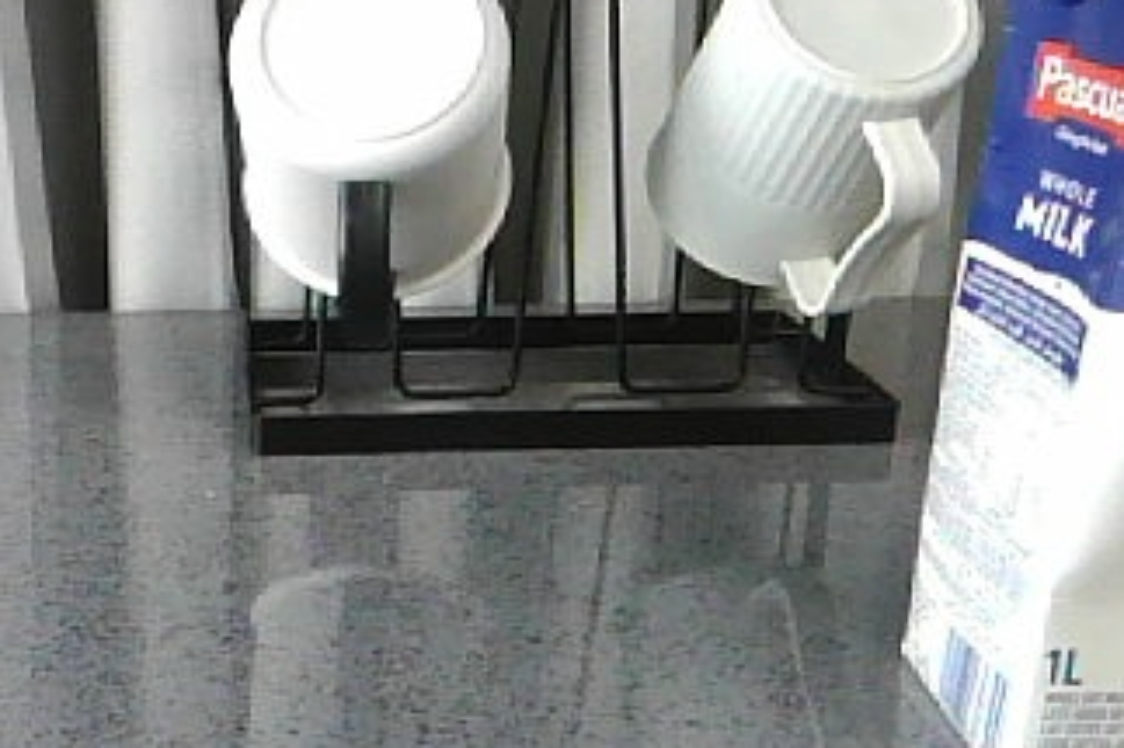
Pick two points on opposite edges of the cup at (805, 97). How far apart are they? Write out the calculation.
Actual size ≈ 8.3 cm
Edge pixels: (702, 48), (937, 161)
Size in pixels = √((937 − 702)² + (161 − 48)²) = 261 px
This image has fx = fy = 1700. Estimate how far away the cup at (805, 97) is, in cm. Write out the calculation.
Depth = focal length × actual size / size in pixels = 1700 × 8.3 / 261 = 54.1 cm
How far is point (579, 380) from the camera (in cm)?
64.8
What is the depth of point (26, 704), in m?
0.41
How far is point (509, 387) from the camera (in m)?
0.62
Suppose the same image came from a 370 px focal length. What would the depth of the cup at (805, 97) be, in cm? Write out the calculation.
Depth = focal length × actual size / size in pixels = 370 × 8.3 / 261 = 11.8 cm
